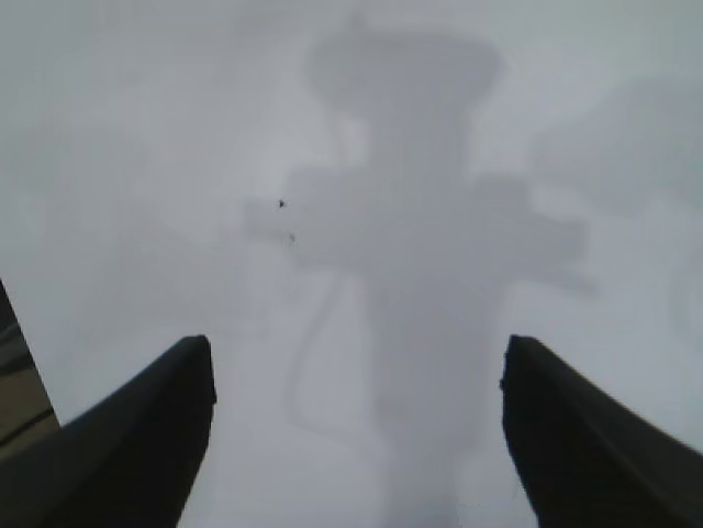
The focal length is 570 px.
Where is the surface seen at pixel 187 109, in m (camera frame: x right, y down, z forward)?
(-0.092, -0.075, 0.305)

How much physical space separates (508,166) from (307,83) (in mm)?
108

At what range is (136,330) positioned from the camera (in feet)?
1.15

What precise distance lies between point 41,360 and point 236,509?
0.16 meters

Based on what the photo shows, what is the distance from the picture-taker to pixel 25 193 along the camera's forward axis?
34.5 cm

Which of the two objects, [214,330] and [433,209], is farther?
[214,330]

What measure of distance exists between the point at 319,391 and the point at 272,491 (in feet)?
0.27

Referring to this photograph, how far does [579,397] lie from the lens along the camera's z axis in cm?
9.4

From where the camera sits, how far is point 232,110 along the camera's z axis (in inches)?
11.76

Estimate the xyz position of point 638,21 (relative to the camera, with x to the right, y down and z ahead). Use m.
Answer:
(0.119, -0.097, 0.244)

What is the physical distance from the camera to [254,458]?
0.35m

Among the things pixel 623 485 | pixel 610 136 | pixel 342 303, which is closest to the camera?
pixel 623 485

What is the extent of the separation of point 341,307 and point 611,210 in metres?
0.14

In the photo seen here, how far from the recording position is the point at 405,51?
270 millimetres

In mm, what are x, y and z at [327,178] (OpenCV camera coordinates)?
(-16, -37, 296)

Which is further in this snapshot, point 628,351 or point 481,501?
point 481,501

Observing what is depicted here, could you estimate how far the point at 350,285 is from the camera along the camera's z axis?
30.8 cm

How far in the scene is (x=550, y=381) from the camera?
3.92 inches

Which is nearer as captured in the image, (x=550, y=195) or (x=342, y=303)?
(x=550, y=195)

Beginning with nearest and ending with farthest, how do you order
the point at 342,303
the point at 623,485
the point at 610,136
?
1. the point at 623,485
2. the point at 610,136
3. the point at 342,303

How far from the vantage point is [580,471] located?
0.09 meters

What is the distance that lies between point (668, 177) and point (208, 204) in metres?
0.23

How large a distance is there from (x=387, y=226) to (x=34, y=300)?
23.6 cm
